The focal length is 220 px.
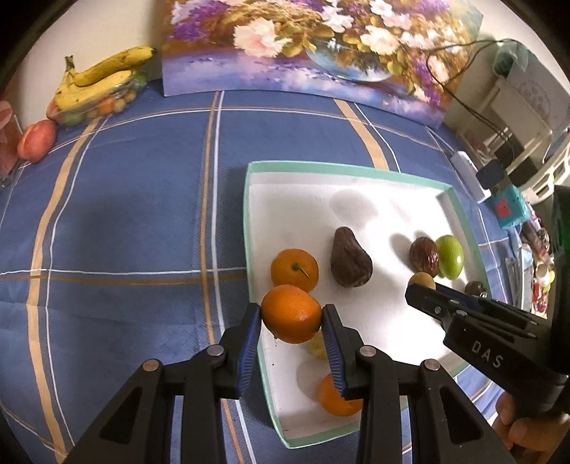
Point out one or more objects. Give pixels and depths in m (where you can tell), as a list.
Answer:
- white tray [356,186]: 0.229 m
- floral painting [303,46]

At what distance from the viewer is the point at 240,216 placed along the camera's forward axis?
0.19 m

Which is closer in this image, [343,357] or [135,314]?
[343,357]

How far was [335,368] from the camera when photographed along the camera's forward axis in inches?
3.13

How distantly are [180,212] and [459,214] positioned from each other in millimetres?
349

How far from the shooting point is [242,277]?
0.565ft

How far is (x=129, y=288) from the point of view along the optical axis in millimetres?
146

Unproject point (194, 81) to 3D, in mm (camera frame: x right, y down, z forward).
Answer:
(-146, -263, 241)

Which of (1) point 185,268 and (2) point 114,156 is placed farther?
(2) point 114,156

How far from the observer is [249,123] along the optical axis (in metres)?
0.24

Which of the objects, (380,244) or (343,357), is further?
(380,244)

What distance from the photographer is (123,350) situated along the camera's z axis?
0.13m

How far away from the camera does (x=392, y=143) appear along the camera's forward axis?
28.5 cm

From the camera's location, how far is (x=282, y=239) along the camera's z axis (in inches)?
7.45

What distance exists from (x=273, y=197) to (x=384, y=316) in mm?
152

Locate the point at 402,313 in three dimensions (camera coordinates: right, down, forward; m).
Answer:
(0.110, 0.060, 0.185)

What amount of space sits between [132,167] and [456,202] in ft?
1.39

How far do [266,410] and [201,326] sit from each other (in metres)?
0.08
